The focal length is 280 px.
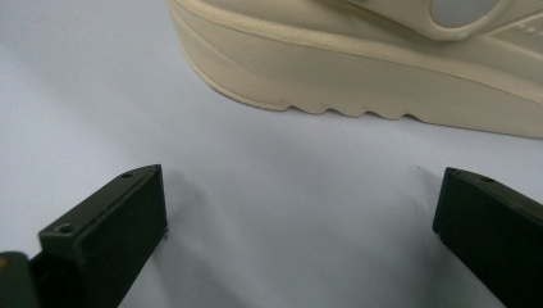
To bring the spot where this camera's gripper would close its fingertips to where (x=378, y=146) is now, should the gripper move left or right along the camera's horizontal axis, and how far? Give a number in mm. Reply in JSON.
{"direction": "right", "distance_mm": 35}

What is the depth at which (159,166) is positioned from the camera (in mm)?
79

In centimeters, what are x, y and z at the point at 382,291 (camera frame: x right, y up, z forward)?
(3.6, -4.5, 9.0)

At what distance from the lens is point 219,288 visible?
89 mm

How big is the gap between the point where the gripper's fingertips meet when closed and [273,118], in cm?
2.3

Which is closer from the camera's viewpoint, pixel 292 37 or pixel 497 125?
pixel 292 37

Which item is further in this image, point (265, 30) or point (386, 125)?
point (386, 125)

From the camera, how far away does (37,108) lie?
0.119 metres

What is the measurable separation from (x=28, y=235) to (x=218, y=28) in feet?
0.315

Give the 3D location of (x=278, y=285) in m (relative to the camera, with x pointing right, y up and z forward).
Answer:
(0.002, -0.043, 0.090)

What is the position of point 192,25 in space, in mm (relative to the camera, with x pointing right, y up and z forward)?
(-28, 45, 98)

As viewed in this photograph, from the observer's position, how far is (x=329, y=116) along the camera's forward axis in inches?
4.71

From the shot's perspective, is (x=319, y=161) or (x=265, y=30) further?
(x=319, y=161)

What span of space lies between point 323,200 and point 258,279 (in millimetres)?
35

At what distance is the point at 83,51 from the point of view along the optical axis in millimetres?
133

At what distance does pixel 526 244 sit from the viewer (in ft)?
0.195

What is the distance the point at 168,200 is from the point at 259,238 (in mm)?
36

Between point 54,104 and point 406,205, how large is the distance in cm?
15.1

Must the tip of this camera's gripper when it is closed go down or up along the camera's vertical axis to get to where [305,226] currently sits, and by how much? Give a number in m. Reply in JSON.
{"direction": "down", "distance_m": 0.019}

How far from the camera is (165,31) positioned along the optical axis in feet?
0.456

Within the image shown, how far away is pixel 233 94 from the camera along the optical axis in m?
0.118

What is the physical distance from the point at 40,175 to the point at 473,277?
159mm

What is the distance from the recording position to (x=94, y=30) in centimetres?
14.0

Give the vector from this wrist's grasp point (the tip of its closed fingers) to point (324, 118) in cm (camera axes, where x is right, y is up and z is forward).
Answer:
(1.4, 2.1, 0.6)
